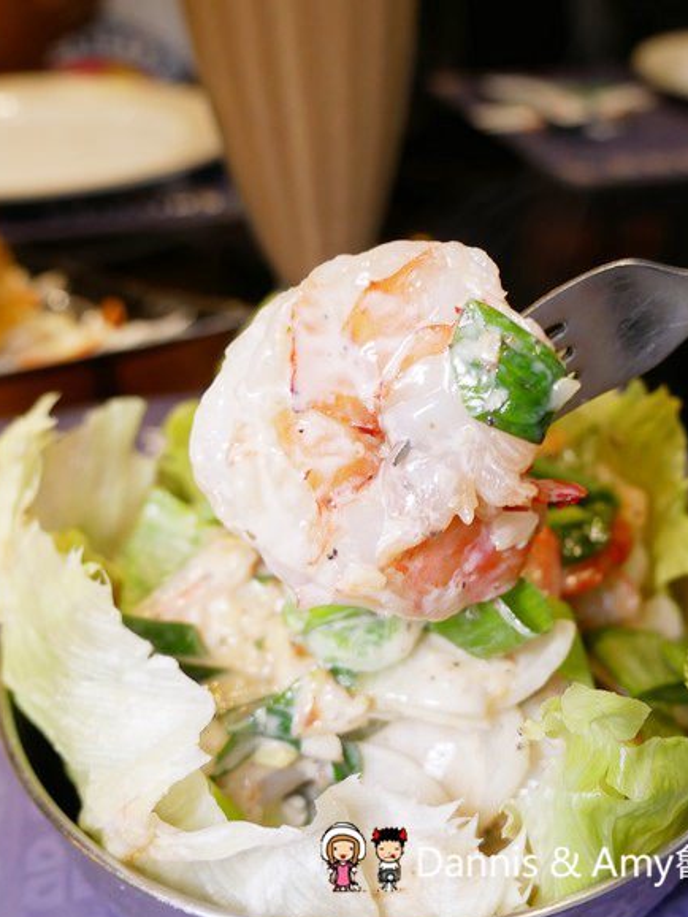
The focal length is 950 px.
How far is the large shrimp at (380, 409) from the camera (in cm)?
16.8
